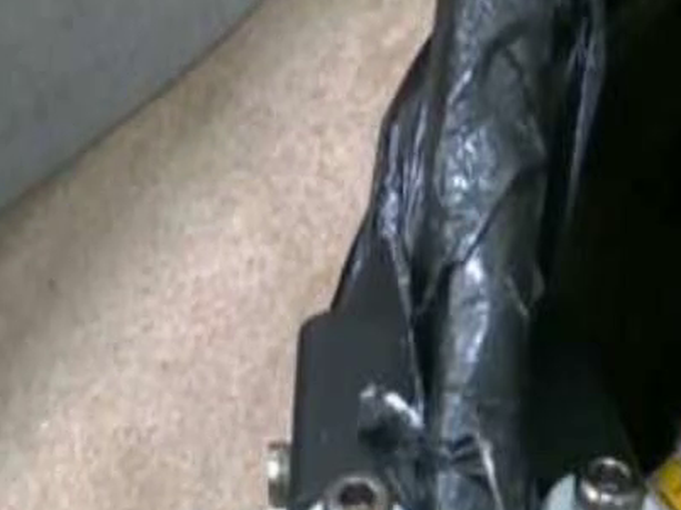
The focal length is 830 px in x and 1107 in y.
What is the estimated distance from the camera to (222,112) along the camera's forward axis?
57.6 cm

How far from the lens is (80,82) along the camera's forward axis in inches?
21.14

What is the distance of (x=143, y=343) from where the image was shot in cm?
49.2

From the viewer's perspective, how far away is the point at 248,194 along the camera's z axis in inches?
21.16

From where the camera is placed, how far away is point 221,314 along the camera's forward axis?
1.625ft

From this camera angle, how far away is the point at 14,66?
498 millimetres

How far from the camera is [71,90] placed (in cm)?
53.5

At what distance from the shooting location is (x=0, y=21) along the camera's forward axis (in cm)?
47.6

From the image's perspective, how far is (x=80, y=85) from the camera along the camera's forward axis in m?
0.538
